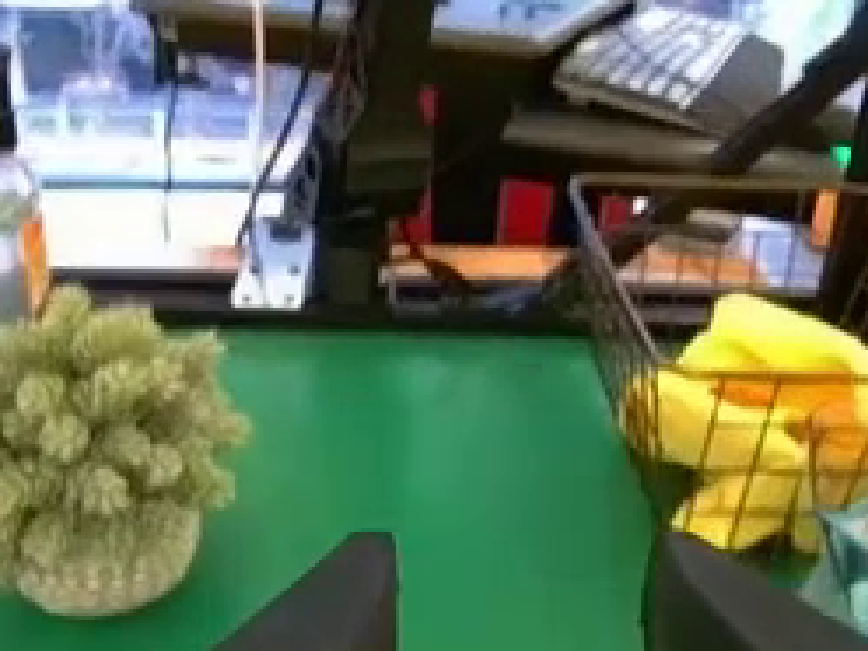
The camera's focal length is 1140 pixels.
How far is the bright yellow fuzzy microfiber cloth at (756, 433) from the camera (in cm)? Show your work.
Real size ≈ 12.7 cm
Opposite edges: (679, 507), (855, 341)
Size in pixels = sqrt((855 - 679)^2 + (507 - 341)^2) = 242 px
Distance = focal length * real size / size in pixels = 1140 * 12.7 / 242 = 59.8 cm
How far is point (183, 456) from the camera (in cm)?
48.8
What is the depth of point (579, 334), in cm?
82.4
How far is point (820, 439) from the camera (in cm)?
54.5
